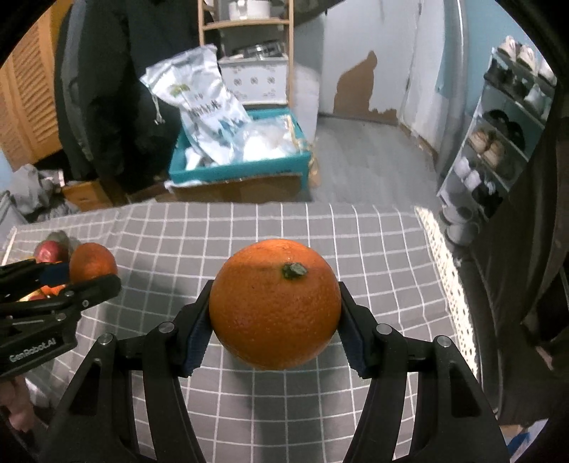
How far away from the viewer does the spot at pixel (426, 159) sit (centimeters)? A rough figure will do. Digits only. 119
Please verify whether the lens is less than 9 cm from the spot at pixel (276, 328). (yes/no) Yes
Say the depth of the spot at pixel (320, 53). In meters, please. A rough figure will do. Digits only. 0.75
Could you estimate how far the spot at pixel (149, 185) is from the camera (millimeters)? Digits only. 836
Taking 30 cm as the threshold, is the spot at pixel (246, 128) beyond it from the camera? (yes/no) Yes
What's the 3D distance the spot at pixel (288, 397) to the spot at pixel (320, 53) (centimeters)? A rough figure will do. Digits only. 116
